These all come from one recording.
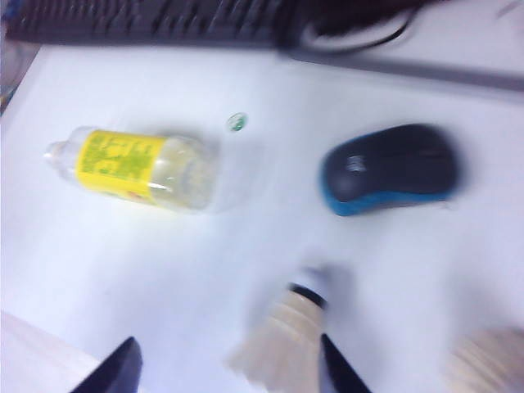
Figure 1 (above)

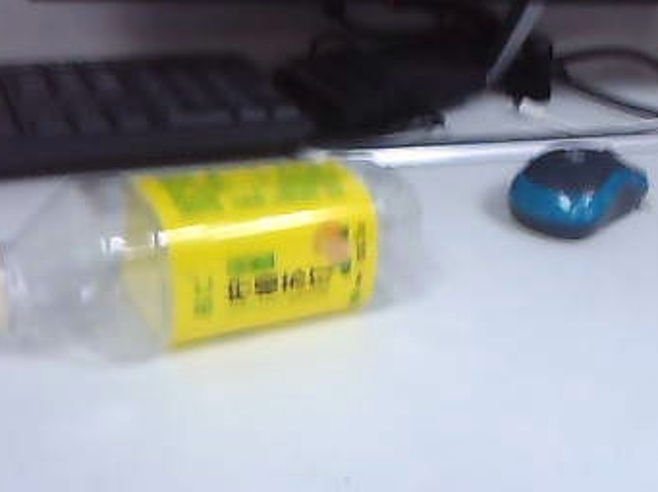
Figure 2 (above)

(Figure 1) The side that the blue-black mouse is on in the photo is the right.
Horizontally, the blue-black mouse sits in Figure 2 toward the right.
